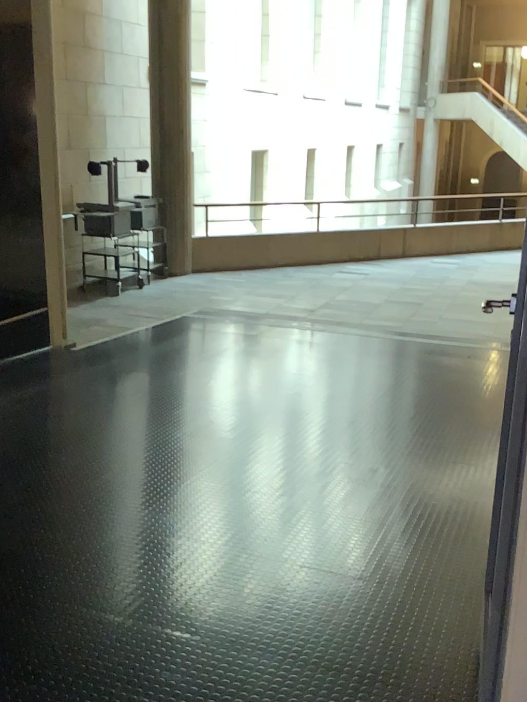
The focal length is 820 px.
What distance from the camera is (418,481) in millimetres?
4006

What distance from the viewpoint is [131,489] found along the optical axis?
3.84m

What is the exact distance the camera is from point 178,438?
4518 mm

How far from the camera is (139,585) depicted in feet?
9.66

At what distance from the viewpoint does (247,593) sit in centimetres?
294

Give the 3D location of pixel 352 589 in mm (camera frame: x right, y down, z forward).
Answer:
(326, 872, 2997)

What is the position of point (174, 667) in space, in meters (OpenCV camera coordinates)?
(-0.27, 0.95, 2.47)

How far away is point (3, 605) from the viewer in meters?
2.73

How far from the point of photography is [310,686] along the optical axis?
240 cm

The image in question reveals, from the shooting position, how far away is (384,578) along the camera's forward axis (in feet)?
10.1

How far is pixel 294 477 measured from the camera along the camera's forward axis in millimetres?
4044

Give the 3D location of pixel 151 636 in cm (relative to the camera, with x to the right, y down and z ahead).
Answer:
(-36, 91, 263)
